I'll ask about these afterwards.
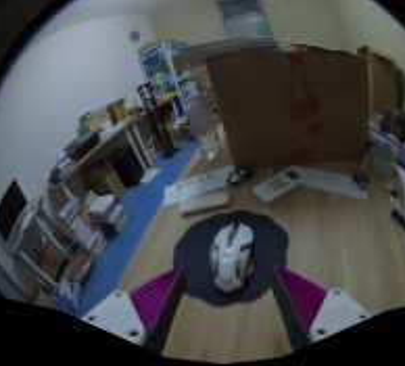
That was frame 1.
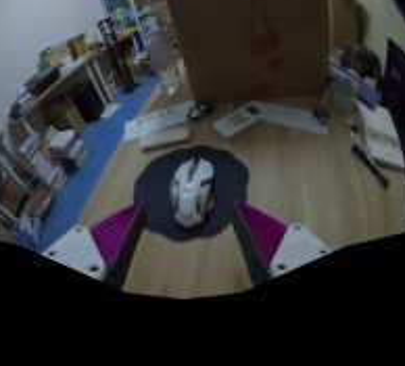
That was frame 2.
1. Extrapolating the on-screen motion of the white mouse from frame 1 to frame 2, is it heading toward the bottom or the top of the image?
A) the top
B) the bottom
A) the top
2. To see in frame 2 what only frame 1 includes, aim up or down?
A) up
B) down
A) up
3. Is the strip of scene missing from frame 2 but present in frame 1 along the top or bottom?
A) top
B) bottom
A) top
